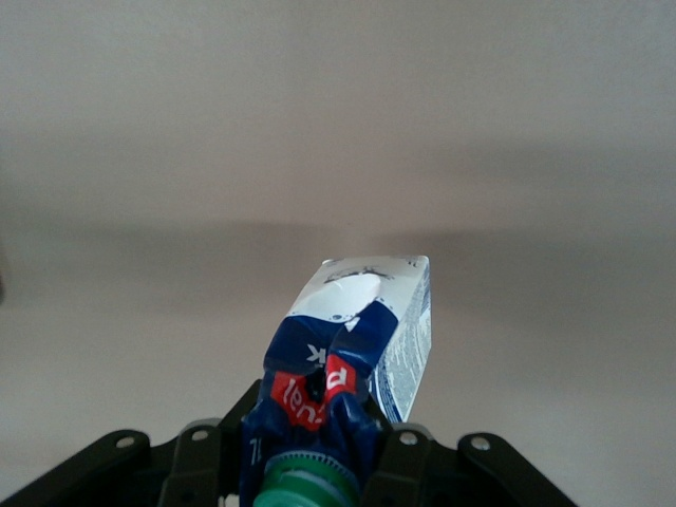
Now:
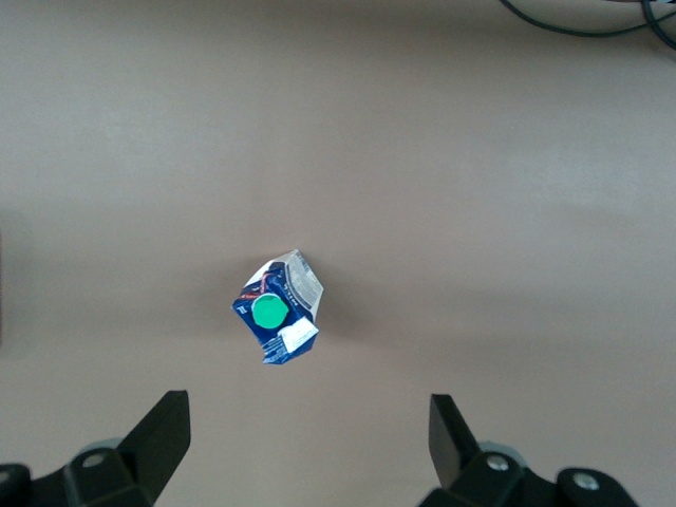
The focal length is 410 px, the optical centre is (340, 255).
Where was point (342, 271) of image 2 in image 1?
[433, 183]
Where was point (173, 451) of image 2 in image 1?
on the gripper
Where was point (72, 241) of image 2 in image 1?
[46, 156]
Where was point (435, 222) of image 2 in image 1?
[586, 99]
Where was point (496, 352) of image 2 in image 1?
[649, 289]
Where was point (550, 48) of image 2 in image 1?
out of view
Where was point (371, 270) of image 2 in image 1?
[476, 180]
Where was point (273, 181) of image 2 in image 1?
[323, 42]
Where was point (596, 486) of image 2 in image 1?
on the gripper
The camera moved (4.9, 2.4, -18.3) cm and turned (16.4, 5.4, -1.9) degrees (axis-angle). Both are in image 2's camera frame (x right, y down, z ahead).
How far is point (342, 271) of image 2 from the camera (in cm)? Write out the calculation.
Same point in image 1: (433, 183)
Lens distortion: small
Without the rotation = (433, 183) rotated by (-16.4, -5.4, 1.9) degrees = (393, 304)
Shift in x = 393 - 342 = 51 px
Pixels from centre = 393 - 340 = 53 px
Depth = (focal length * move right - pixels from centre * move ahead) / shift = (410 * 4.9 - 53 * (-18.3)) / 51 = (2009 - (-969.9)) / 51 = 2978.9 / 51 = 58.4 cm
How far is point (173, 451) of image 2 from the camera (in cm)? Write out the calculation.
Same point in image 1: it moves with the camera, so can't triangulate
Depth by eye ~ 13.5 cm
